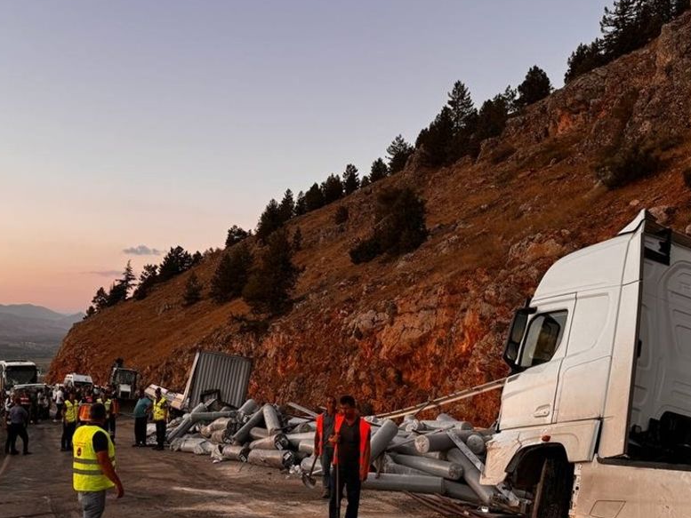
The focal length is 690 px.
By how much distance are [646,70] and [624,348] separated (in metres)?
40.4

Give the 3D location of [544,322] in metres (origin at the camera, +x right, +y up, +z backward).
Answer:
(2.59, -0.85, -9.48)

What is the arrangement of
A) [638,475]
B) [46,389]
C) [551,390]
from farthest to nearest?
[46,389] > [551,390] > [638,475]

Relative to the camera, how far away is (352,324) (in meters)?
30.5

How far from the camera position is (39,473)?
1524 centimetres

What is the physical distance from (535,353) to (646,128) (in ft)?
90.8

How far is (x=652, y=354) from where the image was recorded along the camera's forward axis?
850 cm

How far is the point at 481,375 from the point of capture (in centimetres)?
2286

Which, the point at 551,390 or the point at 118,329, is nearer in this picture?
the point at 551,390

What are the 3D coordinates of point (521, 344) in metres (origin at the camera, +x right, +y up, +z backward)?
(2.35, -1.16, -9.70)

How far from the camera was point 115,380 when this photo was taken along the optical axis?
3761 centimetres

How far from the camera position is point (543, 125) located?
49.0 m

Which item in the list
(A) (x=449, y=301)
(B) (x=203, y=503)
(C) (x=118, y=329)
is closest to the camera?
(B) (x=203, y=503)

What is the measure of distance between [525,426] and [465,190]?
3842 centimetres

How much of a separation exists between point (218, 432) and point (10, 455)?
6.03 m

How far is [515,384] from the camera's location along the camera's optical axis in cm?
949

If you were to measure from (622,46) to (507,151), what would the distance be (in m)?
14.0

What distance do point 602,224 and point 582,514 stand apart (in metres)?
19.6

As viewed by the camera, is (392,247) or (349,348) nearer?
(349,348)

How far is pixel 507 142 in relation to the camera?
50.8 meters

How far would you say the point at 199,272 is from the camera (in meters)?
71.8

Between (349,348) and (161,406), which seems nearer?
(161,406)

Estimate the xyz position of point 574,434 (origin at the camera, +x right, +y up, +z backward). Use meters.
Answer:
(2.61, -2.03, -8.30)
